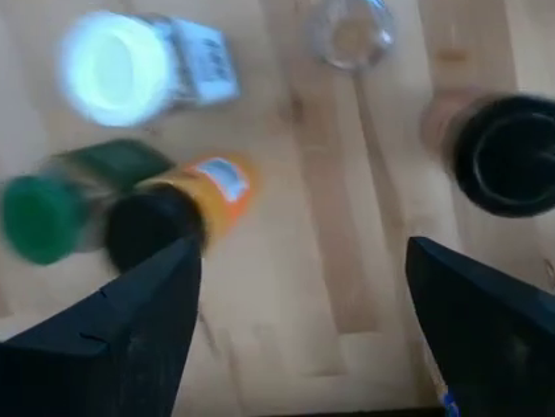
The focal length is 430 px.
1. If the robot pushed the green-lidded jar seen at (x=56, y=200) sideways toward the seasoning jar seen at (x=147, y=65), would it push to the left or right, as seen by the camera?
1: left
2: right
2
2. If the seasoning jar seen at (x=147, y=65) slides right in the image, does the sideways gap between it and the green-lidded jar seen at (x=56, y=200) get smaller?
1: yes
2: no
2
